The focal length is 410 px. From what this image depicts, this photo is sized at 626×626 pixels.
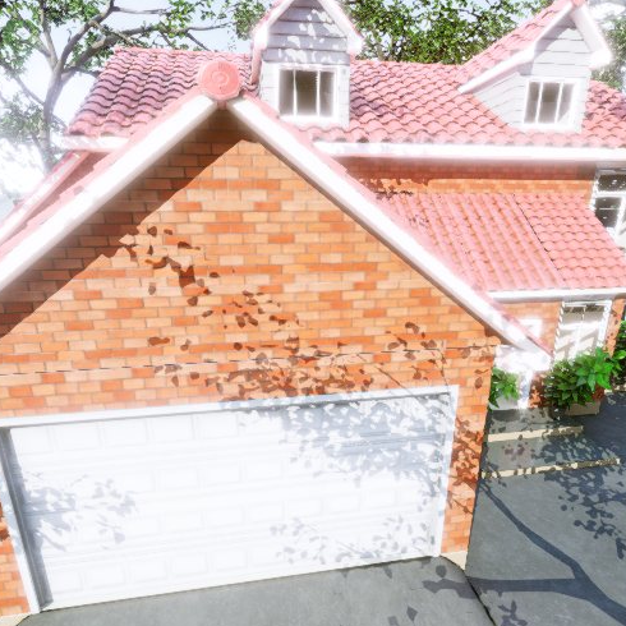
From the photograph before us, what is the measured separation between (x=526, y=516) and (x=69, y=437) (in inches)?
274

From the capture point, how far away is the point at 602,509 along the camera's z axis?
22.4 feet

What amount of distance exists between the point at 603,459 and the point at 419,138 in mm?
7817

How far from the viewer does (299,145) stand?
12.1ft

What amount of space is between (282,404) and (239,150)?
261 centimetres

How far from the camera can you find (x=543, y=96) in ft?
35.2

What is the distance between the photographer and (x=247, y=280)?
4166 mm

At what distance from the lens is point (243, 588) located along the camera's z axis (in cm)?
489

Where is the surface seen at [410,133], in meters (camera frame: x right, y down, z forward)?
(2.24, -4.09, 9.85)

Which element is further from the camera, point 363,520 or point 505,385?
point 505,385

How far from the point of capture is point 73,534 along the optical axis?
4542 mm

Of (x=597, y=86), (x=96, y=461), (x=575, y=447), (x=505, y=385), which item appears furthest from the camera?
(x=597, y=86)

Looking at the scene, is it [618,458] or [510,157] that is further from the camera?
[510,157]

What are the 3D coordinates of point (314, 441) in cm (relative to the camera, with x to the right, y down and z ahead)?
(2, 156, 482)

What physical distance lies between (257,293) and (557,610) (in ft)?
18.1

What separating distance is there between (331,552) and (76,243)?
15.7ft

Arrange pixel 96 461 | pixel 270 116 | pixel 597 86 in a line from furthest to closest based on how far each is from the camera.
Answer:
1. pixel 597 86
2. pixel 96 461
3. pixel 270 116

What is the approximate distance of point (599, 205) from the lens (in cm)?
1392

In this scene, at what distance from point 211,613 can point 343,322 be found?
3.82 meters

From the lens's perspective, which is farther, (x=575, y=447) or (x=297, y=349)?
(x=575, y=447)

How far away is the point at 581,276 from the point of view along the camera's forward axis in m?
9.19

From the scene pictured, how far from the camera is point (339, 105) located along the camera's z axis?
9.65 meters

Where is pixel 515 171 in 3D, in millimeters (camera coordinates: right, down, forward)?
(5105, -3511, 10731)
